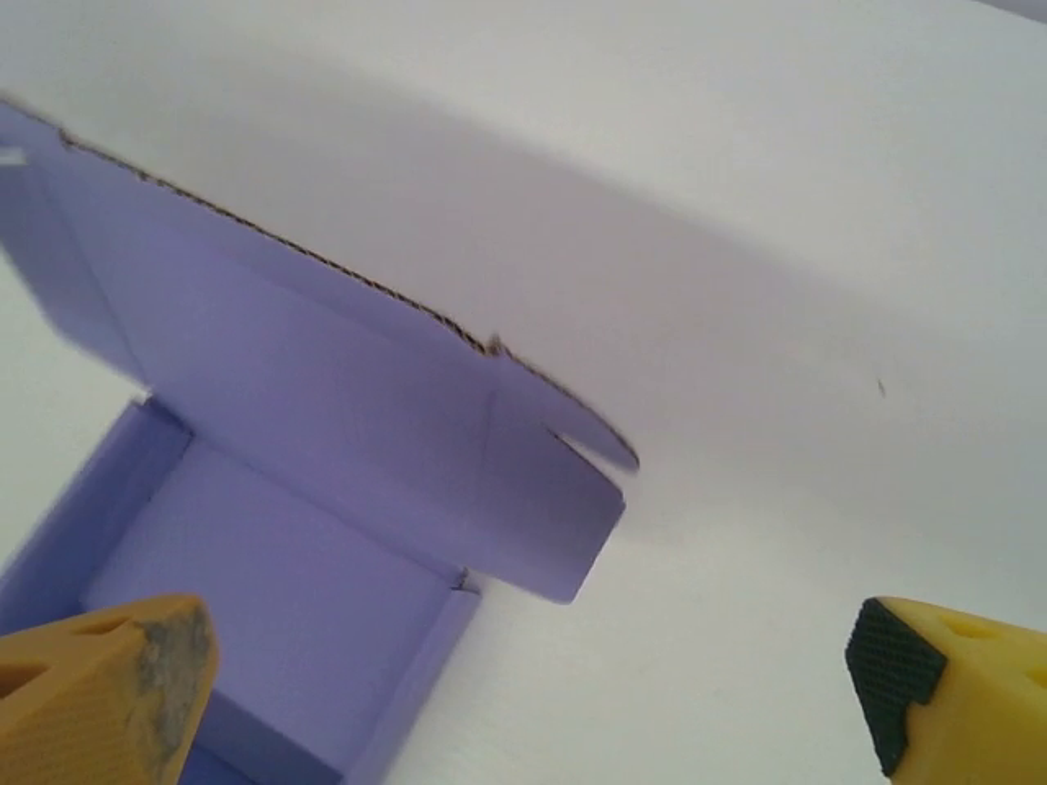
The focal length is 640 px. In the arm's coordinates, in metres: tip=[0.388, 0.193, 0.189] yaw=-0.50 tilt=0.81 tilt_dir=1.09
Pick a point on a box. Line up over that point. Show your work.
Box: at (296, 542)
Spot straight below the gripper: (543, 628)
Gap right in the image ≈ -0.104 m
Gap up in the image ≈ 0.036 m
Image right, in the arm's axes = (cos(yaw), sin(yaw)) = (cos(-0.50), sin(-0.50)) = (0.878, -0.479)
Image up, in the arm's axes = (-sin(yaw), cos(yaw)) = (0.479, 0.878)
Move = gap right × image right + gap up × image up = -0.104 × (0.878, -0.479) + 0.036 × (0.479, 0.878) = (-0.074, 0.081) m
Target = tip + move = (0.388, 0.193) + (-0.074, 0.081) = (0.314, 0.274) m
Length of the move = √((-0.074)² + 0.081²) = 0.110 m
Already lined up (within 0.02 m)? 0.110 ≥ 0.02, so no
